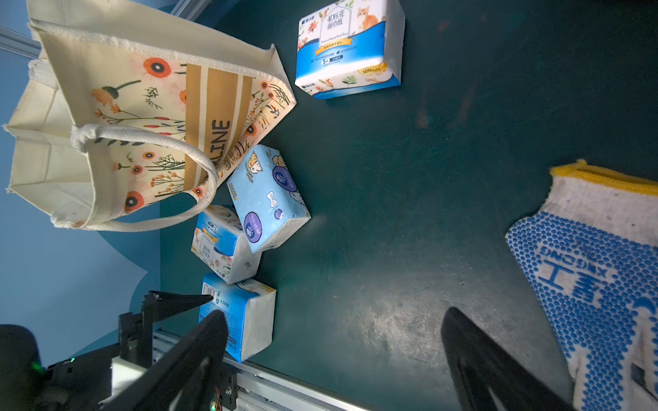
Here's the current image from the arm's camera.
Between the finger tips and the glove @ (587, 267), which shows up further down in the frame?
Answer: The finger tips are further down in the frame.
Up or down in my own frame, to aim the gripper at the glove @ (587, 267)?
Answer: Shift down.
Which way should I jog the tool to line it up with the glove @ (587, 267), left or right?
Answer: My answer: right.
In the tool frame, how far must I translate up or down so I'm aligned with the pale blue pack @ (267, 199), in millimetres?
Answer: Move the gripper 74 millimetres down.
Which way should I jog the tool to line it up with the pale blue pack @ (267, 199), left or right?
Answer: My answer: left.
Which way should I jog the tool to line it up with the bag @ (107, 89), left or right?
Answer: My answer: left.
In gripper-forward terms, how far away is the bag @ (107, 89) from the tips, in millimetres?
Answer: Estimated 215 millimetres.
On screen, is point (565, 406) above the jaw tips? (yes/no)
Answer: No.
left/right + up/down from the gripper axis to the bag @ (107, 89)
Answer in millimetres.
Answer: It's 251 millimetres left and 72 millimetres up in the gripper's frame.
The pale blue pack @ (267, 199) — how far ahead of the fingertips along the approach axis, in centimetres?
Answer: The pale blue pack @ (267, 199): 25.2 centimetres.
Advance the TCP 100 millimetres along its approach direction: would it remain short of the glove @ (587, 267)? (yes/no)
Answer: no
